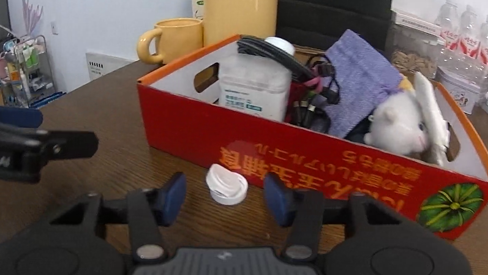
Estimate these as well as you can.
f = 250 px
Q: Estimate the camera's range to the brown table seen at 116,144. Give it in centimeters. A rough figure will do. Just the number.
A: 26
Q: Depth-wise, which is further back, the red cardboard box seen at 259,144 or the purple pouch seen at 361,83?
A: purple pouch
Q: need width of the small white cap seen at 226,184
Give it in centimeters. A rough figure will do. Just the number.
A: 4
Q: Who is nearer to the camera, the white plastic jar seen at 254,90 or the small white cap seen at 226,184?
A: small white cap
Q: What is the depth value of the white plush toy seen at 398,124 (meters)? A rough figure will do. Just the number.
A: 0.18
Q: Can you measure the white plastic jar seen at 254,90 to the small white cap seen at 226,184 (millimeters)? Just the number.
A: 88
